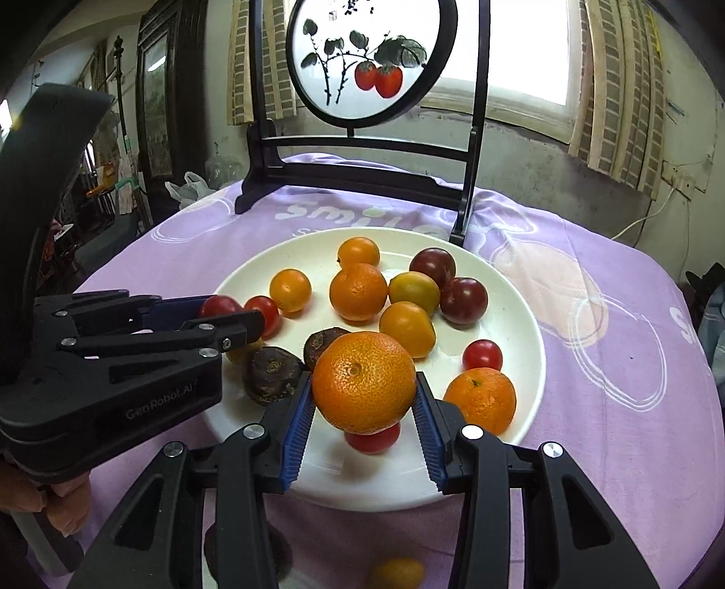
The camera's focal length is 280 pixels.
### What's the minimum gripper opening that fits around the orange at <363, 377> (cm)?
4.1 cm

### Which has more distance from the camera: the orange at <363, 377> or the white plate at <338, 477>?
the white plate

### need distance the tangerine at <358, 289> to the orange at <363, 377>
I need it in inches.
4.3 in

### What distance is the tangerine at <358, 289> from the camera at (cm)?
20.3 cm

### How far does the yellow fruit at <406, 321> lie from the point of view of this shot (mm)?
180 mm

